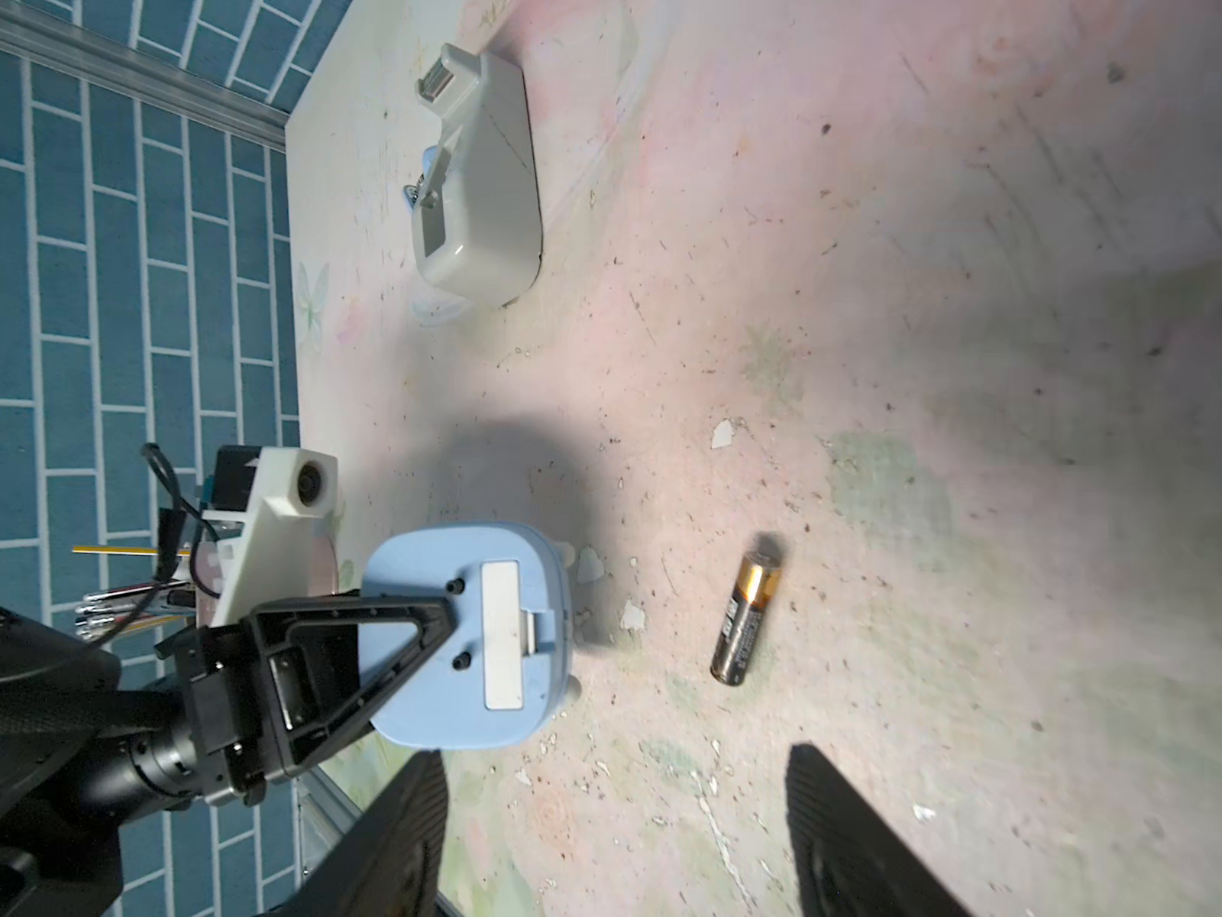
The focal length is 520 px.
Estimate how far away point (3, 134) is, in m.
0.488
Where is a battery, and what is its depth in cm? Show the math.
Pixel: (758, 575)
Opposite edges: (723, 683), (765, 554)
Size in the image = sqrt((765 - 723)^2 + (683 - 554)^2) = 136 px
Real size ≈ 5.0 cm
Depth = focal length * real size / size in the image = 520 * 5.0 / 136 = 19.1 cm
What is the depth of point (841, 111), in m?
0.178
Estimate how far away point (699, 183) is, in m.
0.218
